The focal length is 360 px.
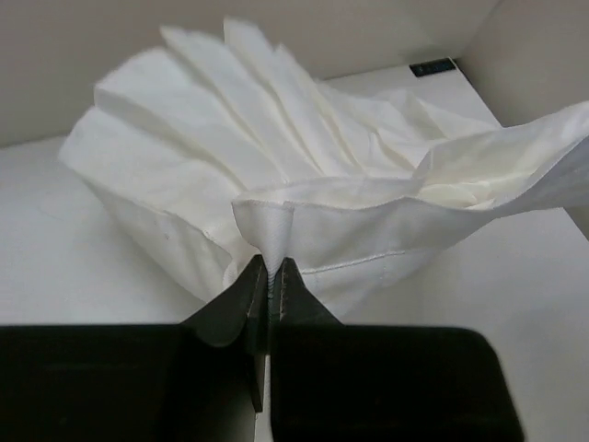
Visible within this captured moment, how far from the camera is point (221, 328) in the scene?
77mm

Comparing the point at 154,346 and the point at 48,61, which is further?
the point at 48,61

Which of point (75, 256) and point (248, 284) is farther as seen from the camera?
point (75, 256)

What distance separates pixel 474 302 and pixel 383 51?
1.442ft

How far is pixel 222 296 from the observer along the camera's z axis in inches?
3.91

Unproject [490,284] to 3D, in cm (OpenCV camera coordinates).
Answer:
(28.6, 8.4, 50.4)

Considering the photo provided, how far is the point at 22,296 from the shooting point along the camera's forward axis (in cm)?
39.4

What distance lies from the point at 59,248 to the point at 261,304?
40.9 cm

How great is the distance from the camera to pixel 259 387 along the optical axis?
0.329ft

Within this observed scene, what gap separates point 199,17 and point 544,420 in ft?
2.16

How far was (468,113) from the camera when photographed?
25.39 inches

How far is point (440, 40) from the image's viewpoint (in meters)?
0.66

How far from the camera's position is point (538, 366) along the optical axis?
0.47m

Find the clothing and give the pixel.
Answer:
(276, 175)

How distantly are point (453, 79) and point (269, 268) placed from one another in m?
0.68

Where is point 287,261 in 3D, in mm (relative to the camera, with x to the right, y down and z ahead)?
(0, 14, 134)

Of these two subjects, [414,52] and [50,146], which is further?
[414,52]

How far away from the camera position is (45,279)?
0.41 meters
